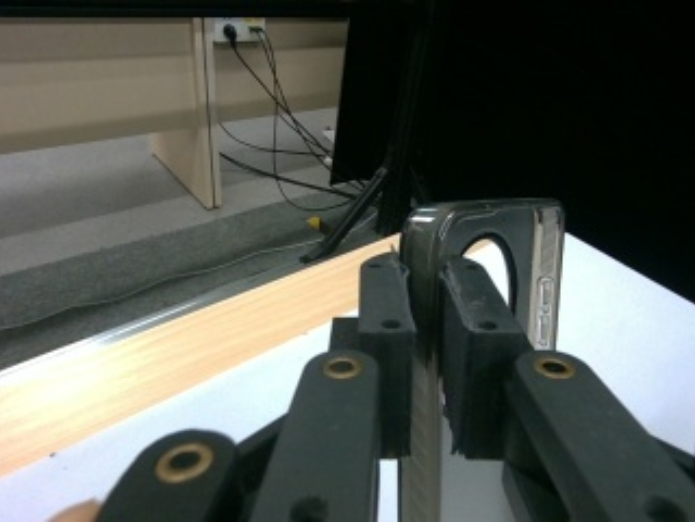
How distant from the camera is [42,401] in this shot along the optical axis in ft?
1.248

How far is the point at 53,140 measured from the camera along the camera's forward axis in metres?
1.410

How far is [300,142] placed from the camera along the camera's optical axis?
90.93 inches

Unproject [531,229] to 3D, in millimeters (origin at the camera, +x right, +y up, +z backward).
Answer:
(55, 10, -138)

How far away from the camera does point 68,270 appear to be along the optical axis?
1477mm

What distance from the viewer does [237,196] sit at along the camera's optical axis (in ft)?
6.218

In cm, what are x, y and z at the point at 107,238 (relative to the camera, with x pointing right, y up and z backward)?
(-79.8, 7.7, -162.6)

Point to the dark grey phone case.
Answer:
(485,270)

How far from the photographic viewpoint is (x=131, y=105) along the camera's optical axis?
1473 mm

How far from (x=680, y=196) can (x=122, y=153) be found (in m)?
2.072

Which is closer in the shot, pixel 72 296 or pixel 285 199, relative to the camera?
pixel 72 296

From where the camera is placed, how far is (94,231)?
1649 mm

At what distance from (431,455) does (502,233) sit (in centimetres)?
6.3

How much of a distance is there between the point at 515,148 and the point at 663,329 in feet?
2.839

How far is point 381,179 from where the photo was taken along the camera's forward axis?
1583 mm

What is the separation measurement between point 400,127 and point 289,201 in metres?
0.608

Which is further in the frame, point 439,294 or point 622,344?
point 622,344

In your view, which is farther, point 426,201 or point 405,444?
point 426,201
